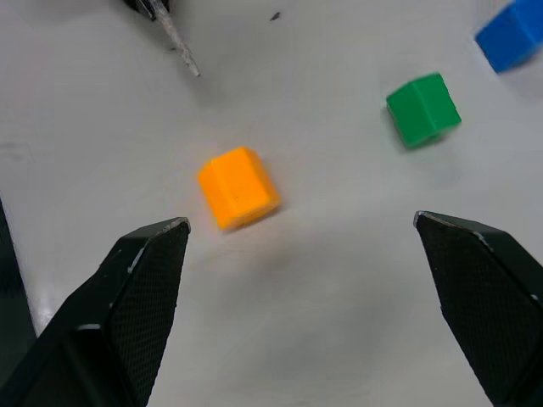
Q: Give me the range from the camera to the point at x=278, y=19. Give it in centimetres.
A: about 19.6 centimetres
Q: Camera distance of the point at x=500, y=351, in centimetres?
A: about 6.6 centimetres
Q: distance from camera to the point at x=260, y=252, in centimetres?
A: about 16.5 centimetres
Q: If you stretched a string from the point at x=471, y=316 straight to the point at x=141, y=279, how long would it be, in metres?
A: about 0.073 metres
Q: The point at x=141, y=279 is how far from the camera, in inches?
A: about 2.6 inches
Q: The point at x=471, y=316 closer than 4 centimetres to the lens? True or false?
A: false
